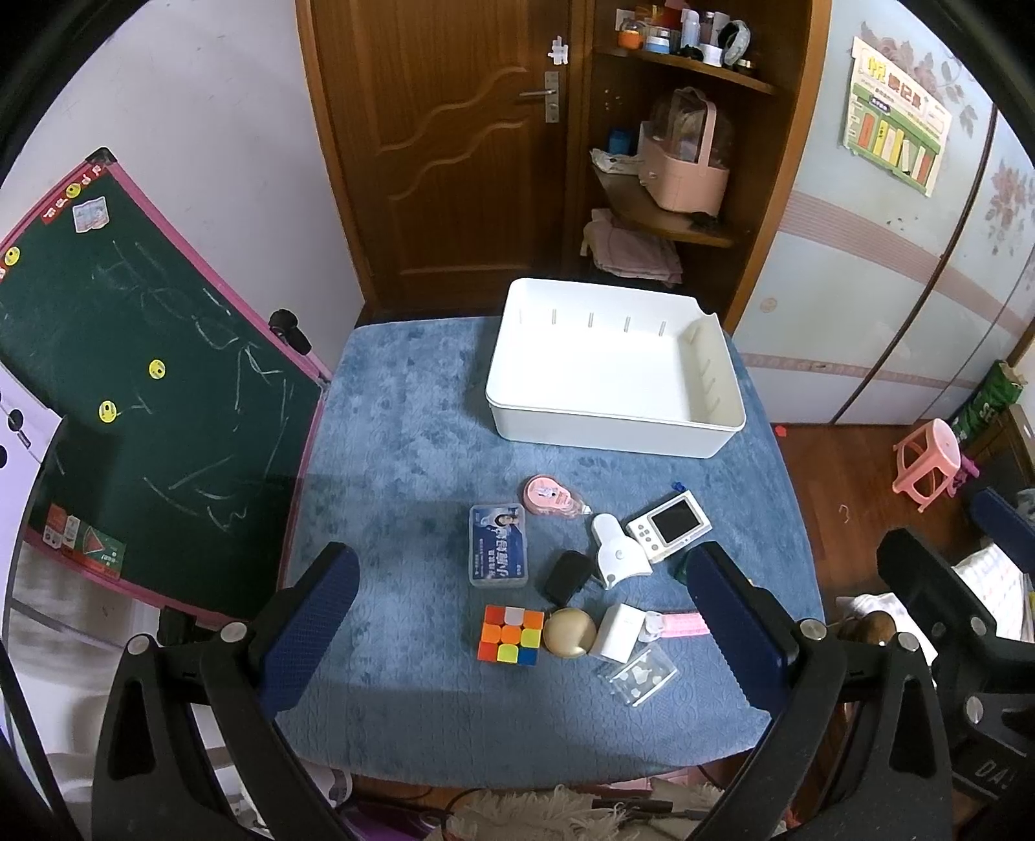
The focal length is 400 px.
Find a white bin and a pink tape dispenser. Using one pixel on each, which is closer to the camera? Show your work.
White bin: pixel (594, 366), depth ≈ 56.0 cm
Pink tape dispenser: pixel (544, 495), depth ≈ 43.6 cm
Comparison: 43.6 < 56.0
Answer: pink tape dispenser
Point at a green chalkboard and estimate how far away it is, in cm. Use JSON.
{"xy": [192, 474], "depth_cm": 40.5}
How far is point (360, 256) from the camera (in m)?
1.37
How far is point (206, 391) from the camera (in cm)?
44.8
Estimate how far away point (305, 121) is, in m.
0.81
